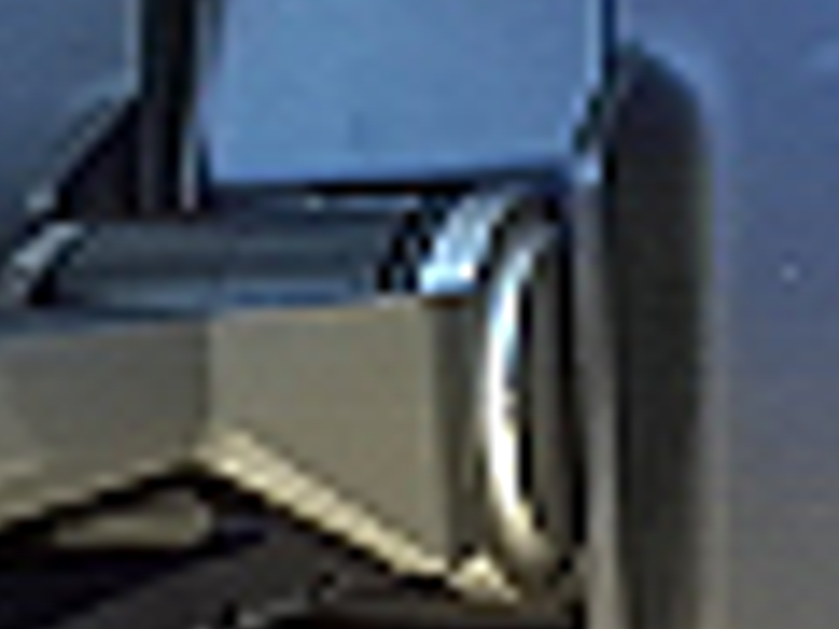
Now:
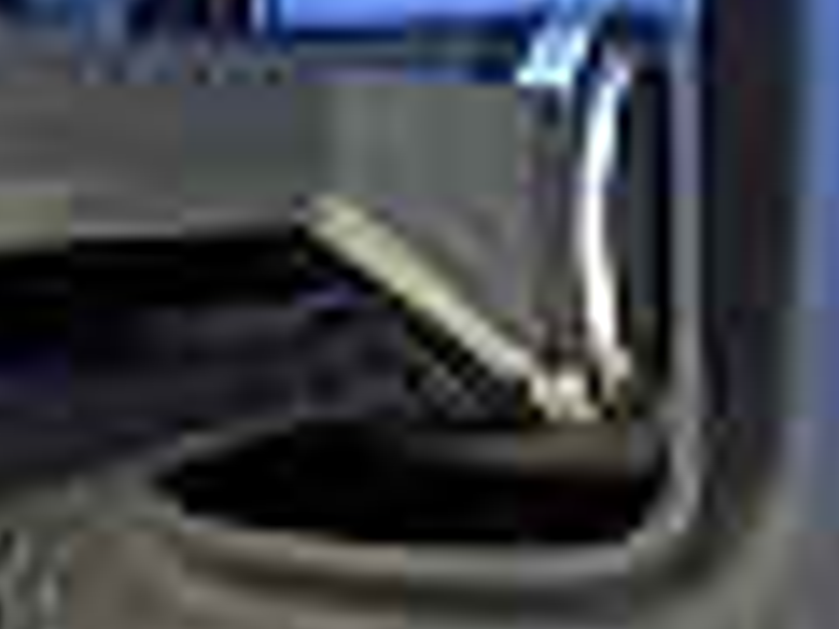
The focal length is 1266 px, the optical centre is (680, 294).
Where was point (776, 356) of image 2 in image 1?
[691, 517]
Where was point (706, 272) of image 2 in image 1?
[621, 436]
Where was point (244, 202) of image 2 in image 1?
[129, 457]
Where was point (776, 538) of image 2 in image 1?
out of view
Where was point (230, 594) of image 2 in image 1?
out of view
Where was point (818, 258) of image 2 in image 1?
[728, 420]
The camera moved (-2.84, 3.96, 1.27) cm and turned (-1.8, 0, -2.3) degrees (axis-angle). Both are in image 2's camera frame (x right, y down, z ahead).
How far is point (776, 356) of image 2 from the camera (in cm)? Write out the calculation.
Same point in image 1: (691, 517)
Lens distortion: small
Without the rotation = (691, 517) rotated by (1.8, 0, 2.3) degrees = (683, 476)
Disparity in y = 476 - 356 = 120 px
Pixels from centre = 476 - 294 = 182 px
Depth = (focal length * move down - pixels from centre * move ahead) / disparity = (1266 * 3.96 - 182 * 1.27) / 120 = (5013.36 - 231.14) / 120 = 4782.22 / 120 = 39.9 cm
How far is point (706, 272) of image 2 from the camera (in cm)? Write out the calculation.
Same point in image 1: (621, 436)
Lens distortion: small
Without the rotation = (621, 436) rotated by (1.8, 0, 2.3) degrees = (616, 393)
Disparity in y = 393 - 272 = 121 px
Pixels from centre = 393 - 294 = 99 px
Depth = (focal length * move down - pixels from centre * move ahead) / disparity = (1266 * 3.96 - 99 * 1.27) / 121 = (5013.36 - 125.73) / 121 = 4887.63 / 121 = 40.4 cm
